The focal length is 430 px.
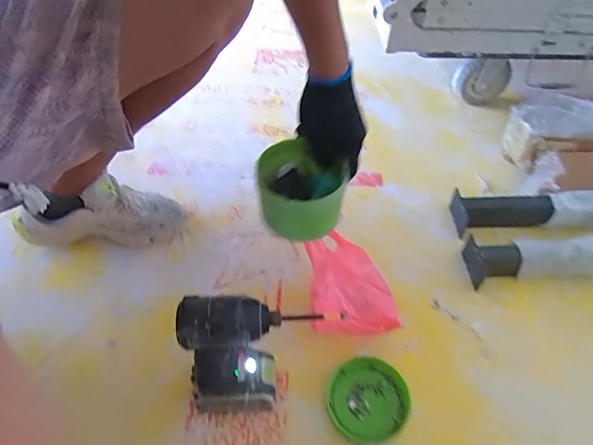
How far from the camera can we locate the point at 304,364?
26.04 inches

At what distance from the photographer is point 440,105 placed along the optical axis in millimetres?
1130

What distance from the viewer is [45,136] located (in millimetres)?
470

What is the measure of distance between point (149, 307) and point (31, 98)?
0.38 m

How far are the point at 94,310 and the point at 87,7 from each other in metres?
0.45

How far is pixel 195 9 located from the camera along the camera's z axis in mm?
485

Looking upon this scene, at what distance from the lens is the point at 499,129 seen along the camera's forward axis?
1032 mm

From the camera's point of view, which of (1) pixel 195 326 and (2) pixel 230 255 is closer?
(1) pixel 195 326

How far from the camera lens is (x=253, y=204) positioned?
0.87 meters

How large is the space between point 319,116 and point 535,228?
1.816 ft

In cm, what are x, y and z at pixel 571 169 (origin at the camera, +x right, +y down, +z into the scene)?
(56.8, -11.0, 89.0)

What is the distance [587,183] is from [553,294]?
300mm

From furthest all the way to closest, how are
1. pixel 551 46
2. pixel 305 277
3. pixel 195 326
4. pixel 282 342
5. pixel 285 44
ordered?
pixel 285 44
pixel 551 46
pixel 305 277
pixel 282 342
pixel 195 326

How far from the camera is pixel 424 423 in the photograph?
0.63 metres

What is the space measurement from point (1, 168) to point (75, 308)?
0.33 metres

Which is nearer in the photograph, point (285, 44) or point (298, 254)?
point (298, 254)

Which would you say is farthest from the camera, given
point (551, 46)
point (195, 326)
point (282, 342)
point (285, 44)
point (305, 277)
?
point (285, 44)

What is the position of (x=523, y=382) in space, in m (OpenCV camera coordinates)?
(0.346, 0.245, 0.656)

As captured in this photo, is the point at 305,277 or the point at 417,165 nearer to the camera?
the point at 305,277

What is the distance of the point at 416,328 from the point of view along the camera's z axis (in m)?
0.72

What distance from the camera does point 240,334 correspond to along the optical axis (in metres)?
0.46

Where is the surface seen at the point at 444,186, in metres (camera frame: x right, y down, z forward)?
(0.316, -0.078, 0.919)

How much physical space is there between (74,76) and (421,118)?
2.754ft
